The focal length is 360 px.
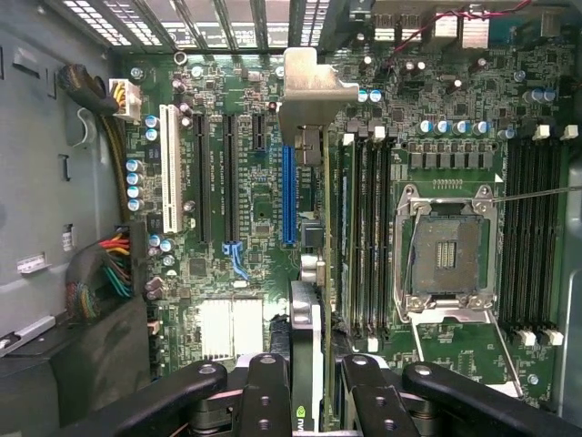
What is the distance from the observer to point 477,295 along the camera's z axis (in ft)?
0.87

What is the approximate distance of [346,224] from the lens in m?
0.26

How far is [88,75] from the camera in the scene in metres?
0.20

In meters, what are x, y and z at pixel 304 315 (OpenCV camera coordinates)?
(0.005, 0.035, 0.136)

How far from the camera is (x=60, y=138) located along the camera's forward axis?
7.53 inches

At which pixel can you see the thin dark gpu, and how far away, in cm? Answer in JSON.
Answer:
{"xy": [307, 319], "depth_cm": 13.4}

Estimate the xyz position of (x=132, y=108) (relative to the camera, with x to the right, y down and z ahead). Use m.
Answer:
(-0.104, -0.075, 0.235)

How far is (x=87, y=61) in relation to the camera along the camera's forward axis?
216 millimetres

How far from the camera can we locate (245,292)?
0.862ft

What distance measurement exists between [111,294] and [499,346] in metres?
0.27

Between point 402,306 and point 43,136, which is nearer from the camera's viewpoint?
point 43,136

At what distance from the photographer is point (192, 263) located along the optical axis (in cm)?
25.9

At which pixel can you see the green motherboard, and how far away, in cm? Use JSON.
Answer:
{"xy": [255, 272], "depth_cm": 26.2}

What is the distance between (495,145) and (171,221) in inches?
9.31

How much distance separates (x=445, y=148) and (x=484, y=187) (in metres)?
0.04

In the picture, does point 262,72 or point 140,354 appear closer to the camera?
point 140,354

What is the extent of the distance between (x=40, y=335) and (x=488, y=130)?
301mm

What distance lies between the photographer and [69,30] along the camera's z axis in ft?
0.65

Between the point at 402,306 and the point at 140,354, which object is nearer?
the point at 140,354
